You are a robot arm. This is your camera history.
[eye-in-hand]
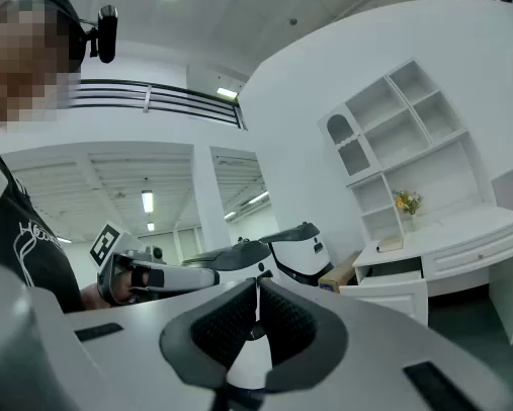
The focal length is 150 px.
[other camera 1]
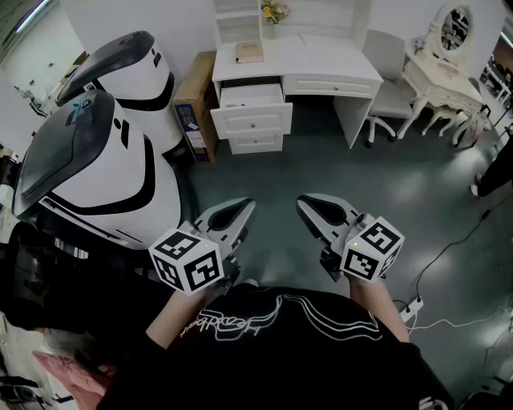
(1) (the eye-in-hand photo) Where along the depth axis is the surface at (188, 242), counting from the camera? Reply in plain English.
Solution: The scene depth at the surface at (188, 242) is 5.9m.
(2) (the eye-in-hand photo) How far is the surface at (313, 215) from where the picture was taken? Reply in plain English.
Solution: From the lens, the surface at (313, 215) is about 1.7m away.
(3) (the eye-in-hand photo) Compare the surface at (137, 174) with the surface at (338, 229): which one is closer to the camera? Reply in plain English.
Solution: Out of the surface at (137, 174) and the surface at (338, 229), closest to the camera is the surface at (338, 229).
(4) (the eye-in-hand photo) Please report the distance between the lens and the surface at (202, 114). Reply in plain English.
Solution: The estimated depth of the surface at (202, 114) from the camera is 2.4m.
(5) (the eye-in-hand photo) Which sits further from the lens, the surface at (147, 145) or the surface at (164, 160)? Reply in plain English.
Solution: Of the surface at (164, 160) and the surface at (147, 145), the one farther from the camera is the surface at (164, 160).
